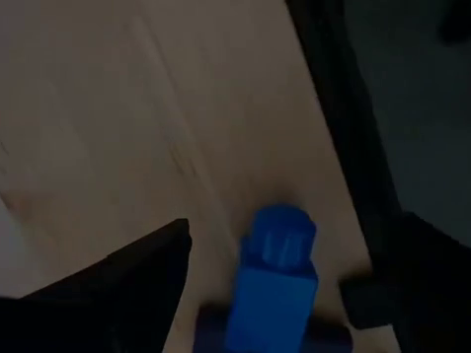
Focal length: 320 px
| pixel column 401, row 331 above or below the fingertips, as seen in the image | Below. |
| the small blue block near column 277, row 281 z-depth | 12.6 cm. |
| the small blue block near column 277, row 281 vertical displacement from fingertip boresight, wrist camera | Down by 2.5 cm. |
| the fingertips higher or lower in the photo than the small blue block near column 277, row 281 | Higher. |
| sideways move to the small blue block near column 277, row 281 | Left by 0.5 cm. |
